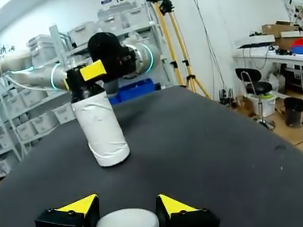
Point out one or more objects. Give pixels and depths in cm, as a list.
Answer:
- bottle (101, 136): 27.1 cm

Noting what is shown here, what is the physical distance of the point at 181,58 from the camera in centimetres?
218.0

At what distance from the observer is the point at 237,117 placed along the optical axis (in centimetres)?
33.1

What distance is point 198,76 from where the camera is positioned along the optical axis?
2.37 meters

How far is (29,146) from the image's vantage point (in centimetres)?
197.0

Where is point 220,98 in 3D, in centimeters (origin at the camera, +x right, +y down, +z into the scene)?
(106.8, -26.3, 249.9)

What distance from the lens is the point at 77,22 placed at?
2080 mm

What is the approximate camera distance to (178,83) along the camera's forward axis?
1.93 meters

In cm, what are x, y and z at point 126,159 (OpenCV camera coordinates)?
(-4.5, 8.4, 30.1)

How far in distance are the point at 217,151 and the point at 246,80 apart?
1504 mm

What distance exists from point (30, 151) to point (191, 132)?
0.59 metres

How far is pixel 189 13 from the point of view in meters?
2.12

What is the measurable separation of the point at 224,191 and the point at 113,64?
0.29 meters

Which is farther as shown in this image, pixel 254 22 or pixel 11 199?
pixel 254 22

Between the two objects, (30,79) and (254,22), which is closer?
(30,79)

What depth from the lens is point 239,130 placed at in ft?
0.92

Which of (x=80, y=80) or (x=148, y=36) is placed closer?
(x=80, y=80)

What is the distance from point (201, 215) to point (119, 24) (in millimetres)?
2070
